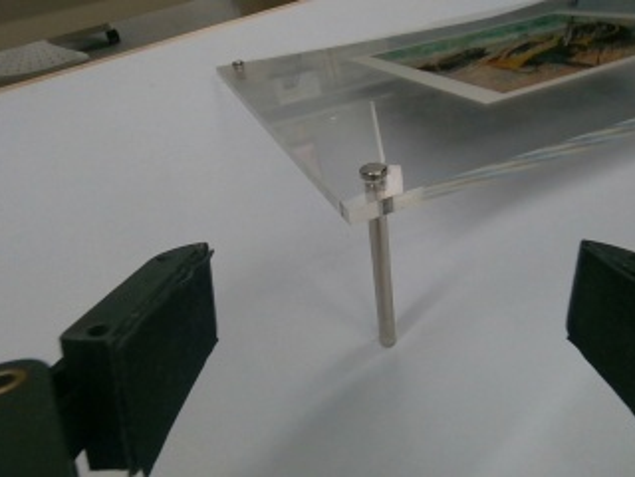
In three-dimensional space, how far apart are pixel (161,275) and pixel (143,62)?
Answer:
about 31.6 centimetres
which one closer to camera, pixel (187,68) or pixel (161,275)?
Answer:
pixel (161,275)
Tell me how much more distant pixel (143,62) is than pixel (560,436).
Answer:
about 21.2 centimetres
distance camera pixel (26,189)
Answer:
about 24.3 centimetres
I'm trying to tell which is farther from the camera, pixel (264,408) or pixel (106,334).
Answer:
pixel (264,408)
Say how far pixel (106,334) is from pixel (26,189).
Answer:
about 22.2 centimetres
